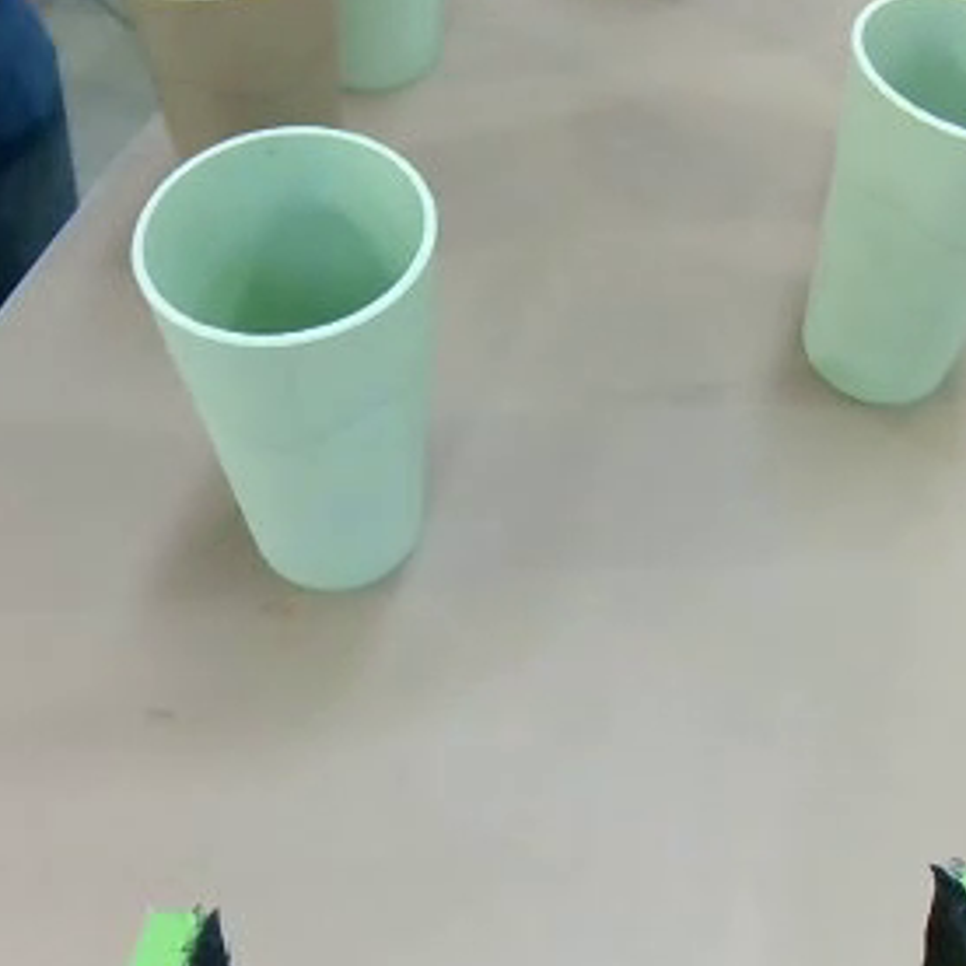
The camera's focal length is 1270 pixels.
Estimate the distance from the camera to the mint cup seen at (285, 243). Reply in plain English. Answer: It's about 41.1 cm away.
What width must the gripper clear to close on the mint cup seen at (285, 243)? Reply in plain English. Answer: About 7.7 cm across.
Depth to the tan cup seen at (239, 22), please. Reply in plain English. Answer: It's 43.7 cm away.
